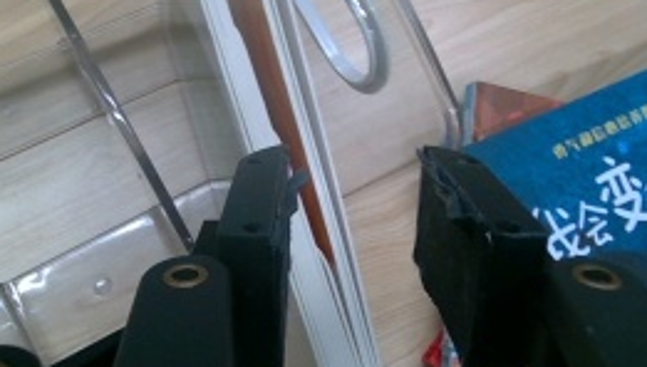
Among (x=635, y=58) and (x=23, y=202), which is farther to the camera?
(x=635, y=58)

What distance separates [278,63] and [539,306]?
86 mm

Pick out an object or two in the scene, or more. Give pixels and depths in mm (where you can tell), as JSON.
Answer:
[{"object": "clear rack", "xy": [28, 194]}, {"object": "standing book", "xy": [325, 194], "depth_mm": 123}]

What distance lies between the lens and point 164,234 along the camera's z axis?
0.862 ft

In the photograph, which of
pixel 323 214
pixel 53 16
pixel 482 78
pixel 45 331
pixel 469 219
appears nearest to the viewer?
pixel 469 219

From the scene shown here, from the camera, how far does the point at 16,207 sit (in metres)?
0.249

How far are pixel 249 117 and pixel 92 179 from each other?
15.9 cm

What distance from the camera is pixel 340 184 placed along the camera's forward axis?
29.0cm

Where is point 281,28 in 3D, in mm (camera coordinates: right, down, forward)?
(-11, -40, 140)

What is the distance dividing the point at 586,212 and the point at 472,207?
234 mm

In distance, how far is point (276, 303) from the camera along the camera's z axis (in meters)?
0.081

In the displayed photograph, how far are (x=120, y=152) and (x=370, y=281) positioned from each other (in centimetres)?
14.4

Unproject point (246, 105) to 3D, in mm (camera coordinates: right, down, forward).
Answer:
(-19, -19, 134)

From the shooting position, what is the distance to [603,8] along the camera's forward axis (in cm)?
35.3

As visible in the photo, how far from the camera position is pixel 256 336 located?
81 millimetres

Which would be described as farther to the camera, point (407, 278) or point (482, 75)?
point (482, 75)

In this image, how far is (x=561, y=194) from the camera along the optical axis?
288mm

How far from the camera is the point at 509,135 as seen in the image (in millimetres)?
287
